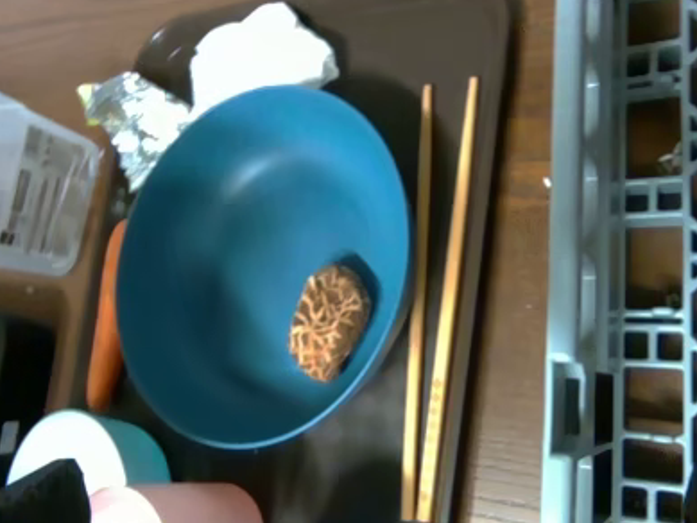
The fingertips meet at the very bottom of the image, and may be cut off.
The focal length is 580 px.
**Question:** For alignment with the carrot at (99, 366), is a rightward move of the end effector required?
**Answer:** no

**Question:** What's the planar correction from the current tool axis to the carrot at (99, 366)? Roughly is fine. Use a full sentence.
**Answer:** In the tool frame, pointing the fingers straight at the carrot at (99, 366) calls for a shift of 21 centimetres left and 14 centimetres down.

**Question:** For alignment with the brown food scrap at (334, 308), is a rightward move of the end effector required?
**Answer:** no

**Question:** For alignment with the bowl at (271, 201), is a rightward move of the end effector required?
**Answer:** no

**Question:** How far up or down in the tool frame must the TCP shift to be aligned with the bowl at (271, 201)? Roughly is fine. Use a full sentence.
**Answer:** For the arm to point straight at the bowl at (271, 201), its up/down shift in gripper coordinates is 3 centimetres down.

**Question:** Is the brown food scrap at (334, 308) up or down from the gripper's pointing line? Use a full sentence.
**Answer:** In the end effector's frame, pointing straight at the brown food scrap at (334, 308) requires the gripper to move down.

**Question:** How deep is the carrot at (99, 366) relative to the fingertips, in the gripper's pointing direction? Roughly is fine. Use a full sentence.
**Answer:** To be level with the carrot at (99, 366), the gripper must still advance 27 centimetres.

